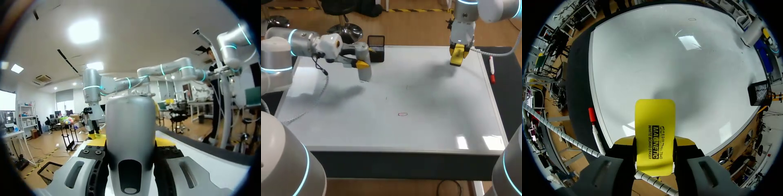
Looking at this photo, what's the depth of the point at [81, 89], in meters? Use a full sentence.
Seen from the camera, the point at [81, 89] lies at a depth of 4.33 meters.

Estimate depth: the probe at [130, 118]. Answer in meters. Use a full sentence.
From the viewpoint of this photo, the probe at [130, 118] is 0.07 meters away.

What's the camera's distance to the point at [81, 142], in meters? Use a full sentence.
The distance between the lens and the point at [81, 142] is 2.14 meters.

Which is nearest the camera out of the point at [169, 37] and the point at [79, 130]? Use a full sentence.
Comparing the point at [169, 37] with the point at [79, 130], the nearer to the camera is the point at [169, 37].

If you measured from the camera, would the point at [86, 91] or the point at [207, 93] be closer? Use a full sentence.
In the comparison between the point at [86, 91] and the point at [207, 93], the closer to the camera is the point at [86, 91].

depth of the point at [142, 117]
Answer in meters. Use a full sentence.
The depth of the point at [142, 117] is 0.07 meters.

